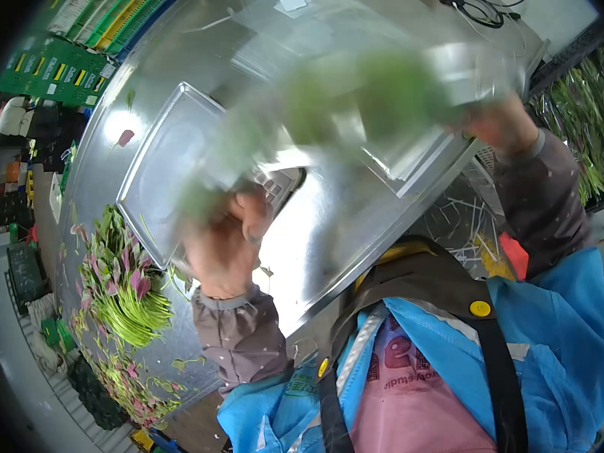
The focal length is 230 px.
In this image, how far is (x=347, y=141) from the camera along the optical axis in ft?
1.43

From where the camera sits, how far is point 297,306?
1.634 feet

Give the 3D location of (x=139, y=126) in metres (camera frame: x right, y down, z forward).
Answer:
(-0.526, -0.321, 0.556)

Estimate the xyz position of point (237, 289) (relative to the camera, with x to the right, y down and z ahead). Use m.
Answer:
(-0.061, 0.059, 0.208)

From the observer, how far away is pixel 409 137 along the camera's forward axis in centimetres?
40.8

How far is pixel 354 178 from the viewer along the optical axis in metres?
0.45

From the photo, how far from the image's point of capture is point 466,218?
3.522 feet

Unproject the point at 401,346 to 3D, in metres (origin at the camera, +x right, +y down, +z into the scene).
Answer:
(0.095, 0.116, 0.188)

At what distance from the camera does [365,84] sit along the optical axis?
0.40 m

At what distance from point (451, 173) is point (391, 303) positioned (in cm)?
30.8

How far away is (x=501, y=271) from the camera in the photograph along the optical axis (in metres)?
1.01

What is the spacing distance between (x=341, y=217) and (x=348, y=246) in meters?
0.06

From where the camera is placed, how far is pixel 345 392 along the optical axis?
17.2cm

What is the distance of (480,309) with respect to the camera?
170mm
